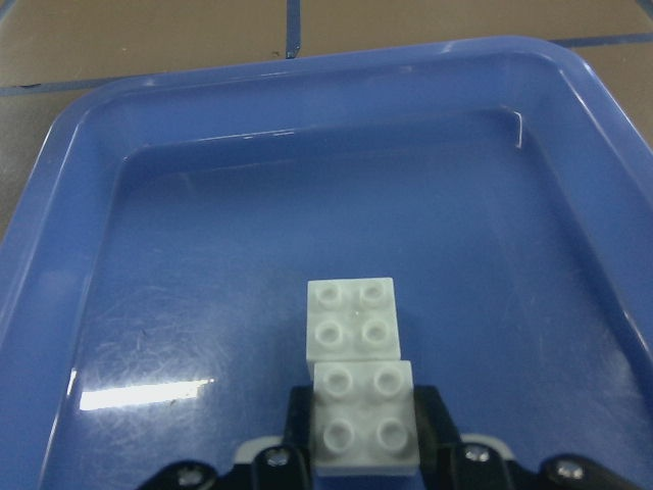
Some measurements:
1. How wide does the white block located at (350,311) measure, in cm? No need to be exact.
Roughly 3 cm.
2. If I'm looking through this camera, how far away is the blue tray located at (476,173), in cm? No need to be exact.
Roughly 23 cm.
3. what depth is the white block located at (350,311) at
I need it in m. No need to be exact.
Roughly 0.17 m.
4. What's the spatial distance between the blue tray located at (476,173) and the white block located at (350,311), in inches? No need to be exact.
Roughly 4 in.
